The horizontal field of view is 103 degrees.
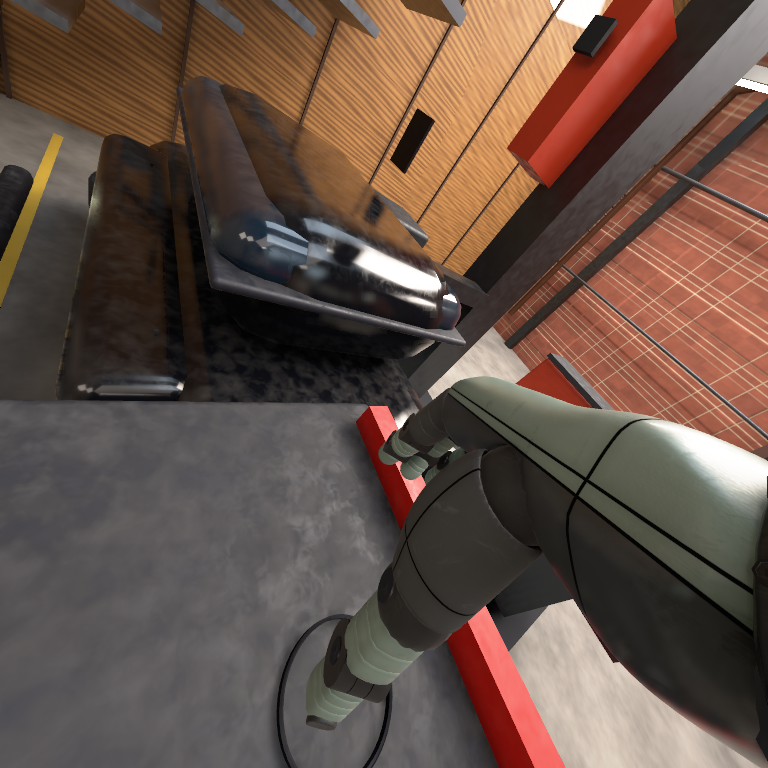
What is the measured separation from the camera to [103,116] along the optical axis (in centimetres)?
243.4

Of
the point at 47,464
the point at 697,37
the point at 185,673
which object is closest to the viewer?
the point at 185,673

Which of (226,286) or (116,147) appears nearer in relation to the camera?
(226,286)

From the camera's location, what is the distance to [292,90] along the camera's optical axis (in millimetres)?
2755

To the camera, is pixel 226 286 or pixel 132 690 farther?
pixel 226 286

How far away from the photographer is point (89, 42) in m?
2.15

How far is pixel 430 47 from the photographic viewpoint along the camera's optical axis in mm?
2903

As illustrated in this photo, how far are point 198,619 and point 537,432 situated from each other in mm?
507

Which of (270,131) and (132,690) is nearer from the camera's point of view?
(132,690)

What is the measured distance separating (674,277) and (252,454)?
543.6 cm

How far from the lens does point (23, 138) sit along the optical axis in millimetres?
1991

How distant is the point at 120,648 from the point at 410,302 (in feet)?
3.09

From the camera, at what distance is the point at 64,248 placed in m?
1.62

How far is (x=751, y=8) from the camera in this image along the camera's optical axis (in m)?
1.06

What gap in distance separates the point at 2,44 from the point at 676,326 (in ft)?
22.11

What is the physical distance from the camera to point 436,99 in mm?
3256

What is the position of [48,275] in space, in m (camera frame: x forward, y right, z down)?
(1.471, -1.638, -0.530)

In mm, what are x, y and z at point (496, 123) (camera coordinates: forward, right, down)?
(3704, 1383, -3201)

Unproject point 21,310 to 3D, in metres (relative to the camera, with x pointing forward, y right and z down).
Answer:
(1.300, -1.564, -0.317)

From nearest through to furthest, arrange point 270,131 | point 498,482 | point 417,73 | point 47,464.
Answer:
1. point 498,482
2. point 47,464
3. point 270,131
4. point 417,73

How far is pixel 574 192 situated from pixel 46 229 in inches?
108.12

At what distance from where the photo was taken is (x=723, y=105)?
354.0cm

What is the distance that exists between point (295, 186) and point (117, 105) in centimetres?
301.9
